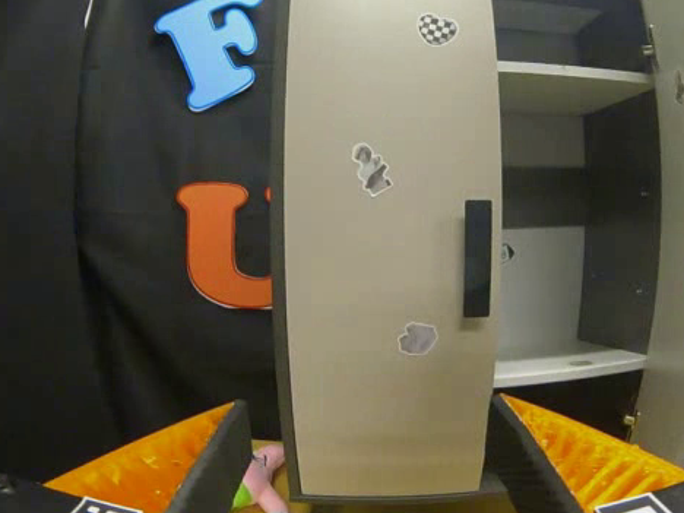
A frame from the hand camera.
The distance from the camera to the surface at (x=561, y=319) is 80.7 cm.
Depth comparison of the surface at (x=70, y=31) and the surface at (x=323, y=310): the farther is the surface at (x=70, y=31).
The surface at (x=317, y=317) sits 52.2 cm from the camera.
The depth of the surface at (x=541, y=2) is 53.6 cm.
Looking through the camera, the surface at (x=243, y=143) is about 95.7 cm away.
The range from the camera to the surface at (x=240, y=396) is 101.6 cm.
